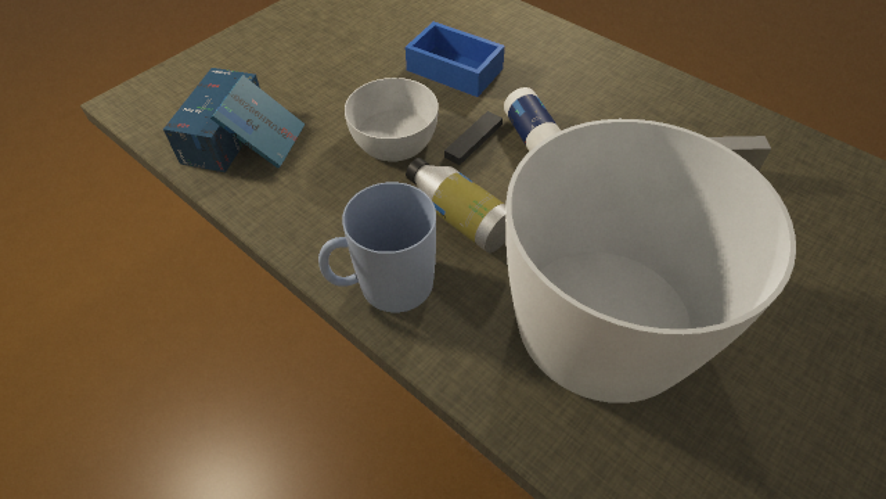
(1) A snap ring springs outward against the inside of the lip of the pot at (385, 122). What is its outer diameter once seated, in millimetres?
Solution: 116
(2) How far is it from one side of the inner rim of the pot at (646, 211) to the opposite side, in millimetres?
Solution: 222
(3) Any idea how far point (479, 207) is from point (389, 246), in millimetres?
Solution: 110
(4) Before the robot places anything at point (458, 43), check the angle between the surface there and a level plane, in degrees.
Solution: 90
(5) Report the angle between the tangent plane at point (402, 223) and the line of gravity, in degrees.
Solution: 3
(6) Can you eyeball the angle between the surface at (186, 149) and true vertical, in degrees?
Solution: 0
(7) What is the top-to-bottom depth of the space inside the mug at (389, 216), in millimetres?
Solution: 105
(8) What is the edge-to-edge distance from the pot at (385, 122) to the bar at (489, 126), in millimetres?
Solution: 23
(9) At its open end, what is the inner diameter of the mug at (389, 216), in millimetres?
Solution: 86
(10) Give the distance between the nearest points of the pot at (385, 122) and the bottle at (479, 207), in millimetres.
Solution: 28
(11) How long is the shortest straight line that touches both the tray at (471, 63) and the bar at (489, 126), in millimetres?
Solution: 46
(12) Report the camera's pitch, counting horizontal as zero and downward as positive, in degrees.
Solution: 52
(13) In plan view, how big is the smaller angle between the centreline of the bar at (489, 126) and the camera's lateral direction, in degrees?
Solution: 53
